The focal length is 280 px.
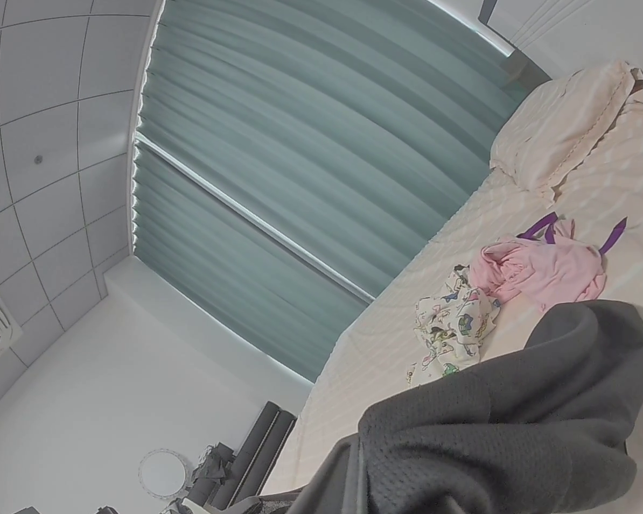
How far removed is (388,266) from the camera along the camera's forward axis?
197.3 cm

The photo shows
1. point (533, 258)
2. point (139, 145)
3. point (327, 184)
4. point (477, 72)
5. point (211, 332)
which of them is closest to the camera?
point (533, 258)

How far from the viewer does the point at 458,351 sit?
1.525 feet

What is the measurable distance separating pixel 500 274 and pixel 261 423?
112.93 inches

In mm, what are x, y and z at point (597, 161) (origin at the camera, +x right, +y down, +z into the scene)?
(578, -232, 414)

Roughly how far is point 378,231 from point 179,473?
2.904 metres

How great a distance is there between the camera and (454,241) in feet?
3.308

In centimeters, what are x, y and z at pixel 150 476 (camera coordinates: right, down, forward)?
(-174.2, 200.6, 200.3)

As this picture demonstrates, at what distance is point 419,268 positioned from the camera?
1244 mm

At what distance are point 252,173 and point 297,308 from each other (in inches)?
48.72

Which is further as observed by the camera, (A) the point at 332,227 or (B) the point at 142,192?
(B) the point at 142,192

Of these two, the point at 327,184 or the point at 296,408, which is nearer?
the point at 327,184

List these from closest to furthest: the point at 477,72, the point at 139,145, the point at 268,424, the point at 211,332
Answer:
the point at 477,72 → the point at 139,145 → the point at 268,424 → the point at 211,332

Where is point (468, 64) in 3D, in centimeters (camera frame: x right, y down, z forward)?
(73.1, -105.5, 121.4)

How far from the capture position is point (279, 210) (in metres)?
2.113

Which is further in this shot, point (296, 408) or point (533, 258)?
point (296, 408)

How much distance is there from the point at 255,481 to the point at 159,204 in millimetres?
2801

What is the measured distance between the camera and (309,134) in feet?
5.698

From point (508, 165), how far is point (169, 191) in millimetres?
2646

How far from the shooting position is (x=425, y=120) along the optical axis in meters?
1.434

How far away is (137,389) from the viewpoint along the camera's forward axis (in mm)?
2535

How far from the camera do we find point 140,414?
7.816ft

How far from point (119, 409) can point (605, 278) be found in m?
3.579
